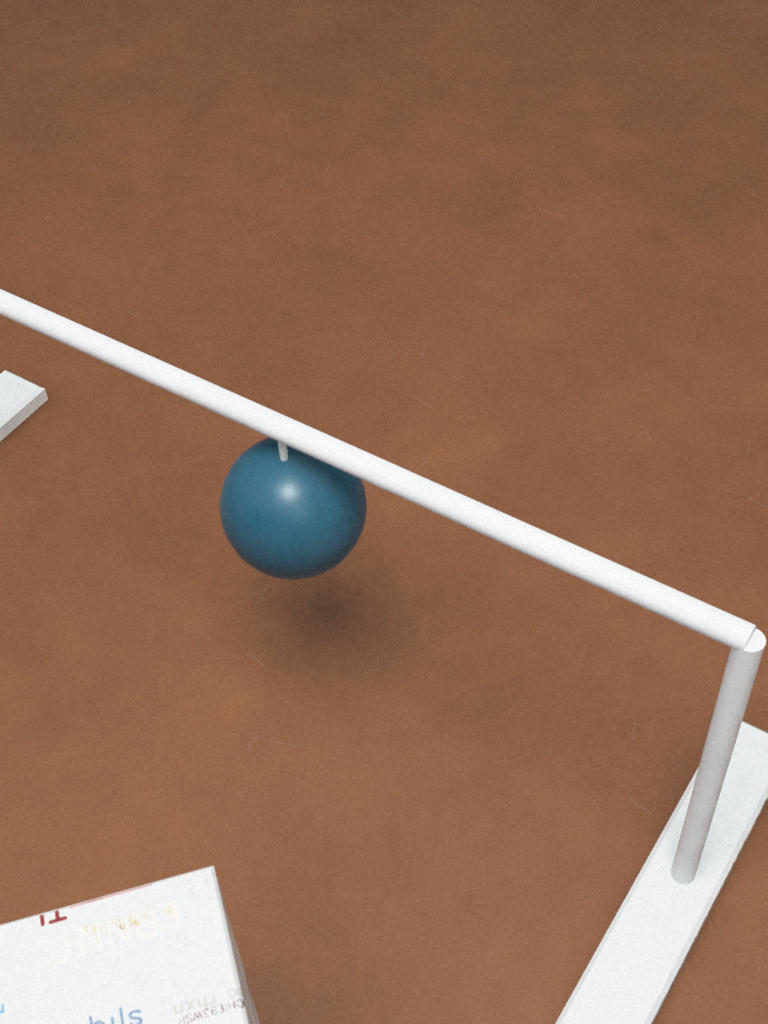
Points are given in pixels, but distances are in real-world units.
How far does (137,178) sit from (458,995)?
0.581 metres

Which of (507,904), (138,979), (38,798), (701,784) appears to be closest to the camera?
(138,979)

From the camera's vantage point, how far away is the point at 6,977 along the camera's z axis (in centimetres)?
28.7

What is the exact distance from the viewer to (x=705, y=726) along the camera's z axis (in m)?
0.591

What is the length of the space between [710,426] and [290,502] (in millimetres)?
310

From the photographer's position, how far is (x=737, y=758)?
0.567 meters

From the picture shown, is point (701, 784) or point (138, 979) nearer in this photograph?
point (138, 979)

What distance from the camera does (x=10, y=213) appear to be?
86.3 centimetres

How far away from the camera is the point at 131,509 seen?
690 millimetres

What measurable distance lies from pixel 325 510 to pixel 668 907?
0.208 metres

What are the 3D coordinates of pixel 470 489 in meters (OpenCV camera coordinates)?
(0.045, -0.012, 0.690)

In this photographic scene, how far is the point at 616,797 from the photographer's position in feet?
1.870

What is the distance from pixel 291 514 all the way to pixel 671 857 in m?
0.210

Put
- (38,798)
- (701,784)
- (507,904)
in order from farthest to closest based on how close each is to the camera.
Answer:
(38,798) → (507,904) → (701,784)

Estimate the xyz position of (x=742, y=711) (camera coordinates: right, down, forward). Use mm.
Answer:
(117, 65, 437)

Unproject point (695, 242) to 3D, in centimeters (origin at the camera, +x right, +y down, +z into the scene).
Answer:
(19.1, -16.5, 81.6)

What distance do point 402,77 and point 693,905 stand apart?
0.641 metres

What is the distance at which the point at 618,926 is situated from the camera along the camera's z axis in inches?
20.47

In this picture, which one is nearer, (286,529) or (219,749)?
(286,529)

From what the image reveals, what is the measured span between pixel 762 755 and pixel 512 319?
312 mm

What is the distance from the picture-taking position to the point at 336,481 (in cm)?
49.6

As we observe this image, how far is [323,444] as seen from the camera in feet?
1.542

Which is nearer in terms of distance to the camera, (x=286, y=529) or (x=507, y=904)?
(x=286, y=529)
